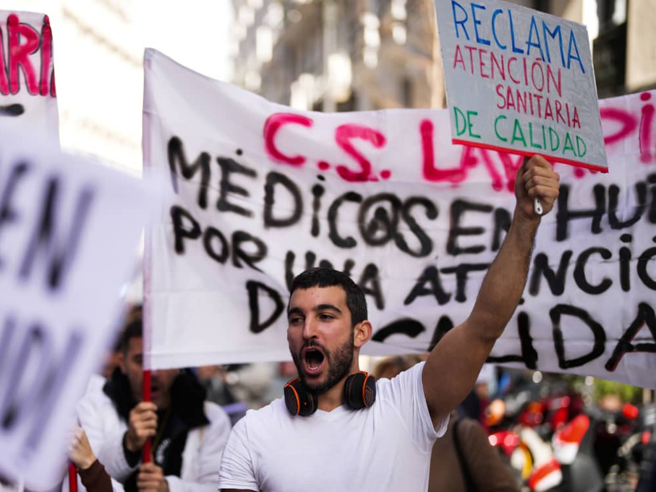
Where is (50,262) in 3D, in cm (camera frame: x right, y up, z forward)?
(-54, -3, 210)

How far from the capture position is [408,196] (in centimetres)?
487

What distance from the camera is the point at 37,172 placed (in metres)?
2.15

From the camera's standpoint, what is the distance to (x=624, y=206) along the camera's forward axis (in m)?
4.57

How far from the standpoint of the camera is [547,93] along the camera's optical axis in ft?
13.0

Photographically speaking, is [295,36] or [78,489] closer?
[78,489]

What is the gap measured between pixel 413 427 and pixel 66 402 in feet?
4.54

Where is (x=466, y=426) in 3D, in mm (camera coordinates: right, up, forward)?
(541, -707, 4346)

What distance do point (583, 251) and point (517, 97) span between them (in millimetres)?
1002

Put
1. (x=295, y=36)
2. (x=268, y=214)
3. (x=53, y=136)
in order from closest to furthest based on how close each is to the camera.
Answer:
(x=53, y=136) < (x=268, y=214) < (x=295, y=36)

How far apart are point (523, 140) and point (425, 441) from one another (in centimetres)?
117

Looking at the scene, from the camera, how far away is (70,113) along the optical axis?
3877 centimetres

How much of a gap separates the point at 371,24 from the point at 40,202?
27.9 metres

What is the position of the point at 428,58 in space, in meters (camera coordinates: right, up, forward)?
(2.04, 3.84, 22.66)

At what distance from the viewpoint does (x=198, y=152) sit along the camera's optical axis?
4.57 m

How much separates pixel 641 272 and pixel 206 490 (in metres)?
2.00

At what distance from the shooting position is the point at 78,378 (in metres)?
1.99

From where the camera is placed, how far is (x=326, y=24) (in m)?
37.7

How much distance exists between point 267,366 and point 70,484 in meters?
12.3

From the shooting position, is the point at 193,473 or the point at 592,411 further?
the point at 592,411

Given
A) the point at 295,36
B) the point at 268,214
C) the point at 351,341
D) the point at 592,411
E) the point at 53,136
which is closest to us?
the point at 351,341

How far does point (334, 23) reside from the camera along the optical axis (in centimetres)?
3688
